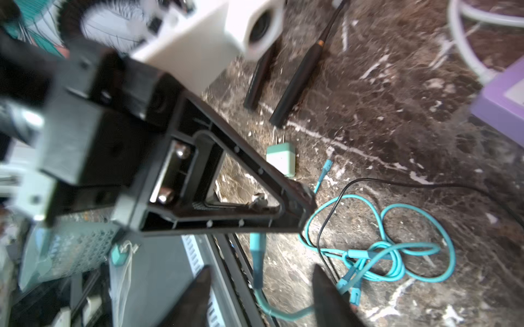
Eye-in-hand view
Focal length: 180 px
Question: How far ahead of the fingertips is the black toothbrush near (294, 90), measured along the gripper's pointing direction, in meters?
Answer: 0.248 meters

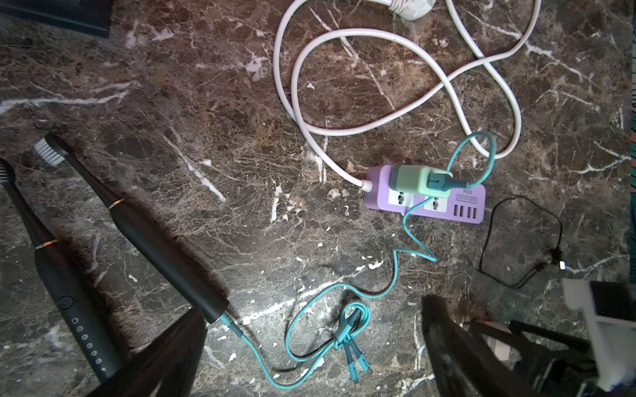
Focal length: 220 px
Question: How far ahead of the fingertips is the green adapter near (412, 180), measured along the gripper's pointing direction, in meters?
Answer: 0.137 meters

